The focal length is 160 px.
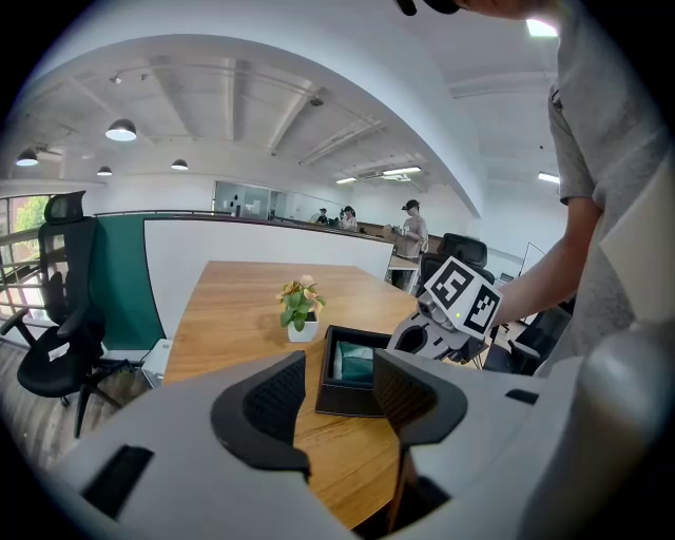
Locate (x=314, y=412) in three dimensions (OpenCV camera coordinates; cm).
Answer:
(-3.6, 22.7, 20.5)

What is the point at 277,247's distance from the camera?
912mm

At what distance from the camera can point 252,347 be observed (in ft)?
1.008

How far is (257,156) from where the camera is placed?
4.506 meters

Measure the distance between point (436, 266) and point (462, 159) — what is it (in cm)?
229.2

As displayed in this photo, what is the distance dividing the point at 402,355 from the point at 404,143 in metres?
4.447

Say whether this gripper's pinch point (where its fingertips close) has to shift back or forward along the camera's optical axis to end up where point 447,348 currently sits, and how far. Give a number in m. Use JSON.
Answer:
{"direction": "forward", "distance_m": 0.055}

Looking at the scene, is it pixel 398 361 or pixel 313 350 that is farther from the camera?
pixel 313 350

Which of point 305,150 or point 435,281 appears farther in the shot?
point 305,150

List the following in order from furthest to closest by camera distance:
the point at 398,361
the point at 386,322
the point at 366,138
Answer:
the point at 366,138
the point at 386,322
the point at 398,361

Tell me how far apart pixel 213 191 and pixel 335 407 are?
664.6 centimetres

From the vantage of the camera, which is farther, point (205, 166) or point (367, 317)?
point (205, 166)

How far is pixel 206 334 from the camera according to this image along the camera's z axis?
294mm

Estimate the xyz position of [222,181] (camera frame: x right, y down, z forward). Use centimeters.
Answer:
(-411.8, -320.3, 451.0)

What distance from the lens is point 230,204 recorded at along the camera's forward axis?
16.209 feet

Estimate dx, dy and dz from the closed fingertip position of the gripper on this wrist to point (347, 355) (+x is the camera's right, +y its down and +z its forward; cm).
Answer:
(0.8, 8.4, 13.1)

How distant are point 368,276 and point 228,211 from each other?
20.378 ft

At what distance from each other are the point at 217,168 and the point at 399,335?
664.7 centimetres

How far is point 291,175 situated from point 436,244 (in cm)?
537.2

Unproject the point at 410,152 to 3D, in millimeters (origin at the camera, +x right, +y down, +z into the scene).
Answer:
(1811, -2955, 3201)

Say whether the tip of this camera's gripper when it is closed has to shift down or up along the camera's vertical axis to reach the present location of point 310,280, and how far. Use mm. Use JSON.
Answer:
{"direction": "up", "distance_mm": 33}

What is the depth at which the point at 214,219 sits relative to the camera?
0.685m

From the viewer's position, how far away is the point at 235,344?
30.0cm

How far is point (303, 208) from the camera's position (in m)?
5.706

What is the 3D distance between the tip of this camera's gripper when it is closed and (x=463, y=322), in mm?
135

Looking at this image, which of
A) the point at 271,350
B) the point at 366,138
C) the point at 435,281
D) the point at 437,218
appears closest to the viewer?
the point at 435,281

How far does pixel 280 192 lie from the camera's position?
5309 mm
